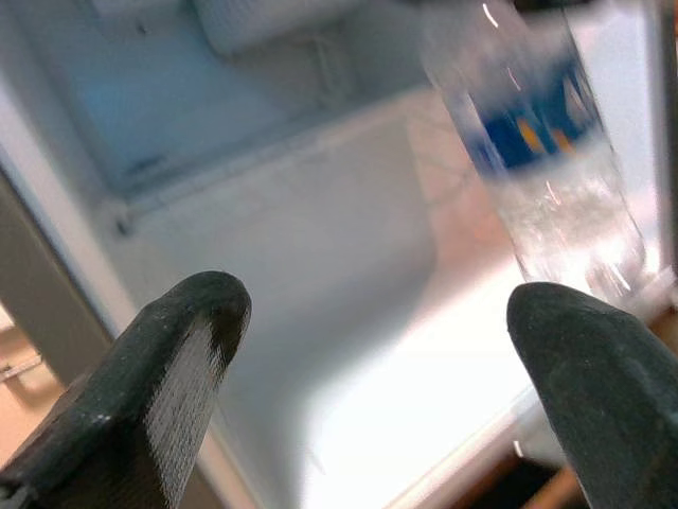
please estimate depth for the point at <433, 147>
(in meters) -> Looks like 0.452 meters.
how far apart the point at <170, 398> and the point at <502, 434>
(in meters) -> Estimated: 0.259 meters.
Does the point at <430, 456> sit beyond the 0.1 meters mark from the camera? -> Yes
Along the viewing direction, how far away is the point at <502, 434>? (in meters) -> That's 0.271 meters.
